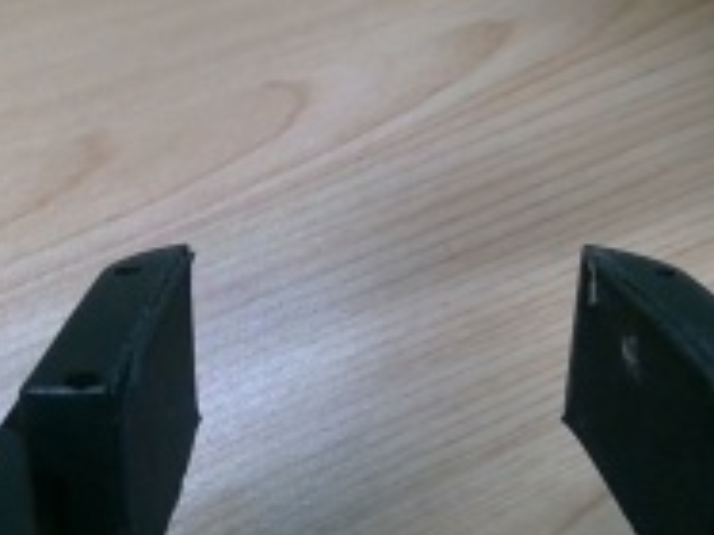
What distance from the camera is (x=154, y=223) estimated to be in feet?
0.496

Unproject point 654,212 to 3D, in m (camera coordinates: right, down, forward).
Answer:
(0.057, -0.011, 0.165)

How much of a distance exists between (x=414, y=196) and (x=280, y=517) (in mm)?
66

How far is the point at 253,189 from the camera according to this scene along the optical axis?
0.516ft

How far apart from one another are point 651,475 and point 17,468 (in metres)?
0.062

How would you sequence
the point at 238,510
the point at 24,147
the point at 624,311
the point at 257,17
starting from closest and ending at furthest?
1. the point at 624,311
2. the point at 238,510
3. the point at 24,147
4. the point at 257,17

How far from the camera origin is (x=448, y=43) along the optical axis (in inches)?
7.18

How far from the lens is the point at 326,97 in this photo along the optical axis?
0.171 m

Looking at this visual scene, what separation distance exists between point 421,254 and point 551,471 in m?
0.044

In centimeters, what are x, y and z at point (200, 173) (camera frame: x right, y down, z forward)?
(-3.0, -1.8, 15.8)

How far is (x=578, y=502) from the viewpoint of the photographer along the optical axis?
13.3cm

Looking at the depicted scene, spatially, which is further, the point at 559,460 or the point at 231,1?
the point at 231,1

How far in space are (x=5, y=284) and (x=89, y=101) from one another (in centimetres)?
4.4

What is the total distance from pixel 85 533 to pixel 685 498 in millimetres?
56

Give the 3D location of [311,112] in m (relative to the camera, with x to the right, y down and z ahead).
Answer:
(-0.010, -0.031, 0.169)

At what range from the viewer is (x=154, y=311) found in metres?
0.085

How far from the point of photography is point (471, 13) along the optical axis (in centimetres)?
18.8

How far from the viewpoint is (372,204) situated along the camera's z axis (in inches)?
6.24

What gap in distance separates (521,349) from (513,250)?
20 millimetres

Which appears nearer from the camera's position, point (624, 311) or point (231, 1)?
point (624, 311)

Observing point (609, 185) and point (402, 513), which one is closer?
point (402, 513)

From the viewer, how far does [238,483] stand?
0.128m

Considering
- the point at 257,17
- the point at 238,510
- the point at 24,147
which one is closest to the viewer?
the point at 238,510
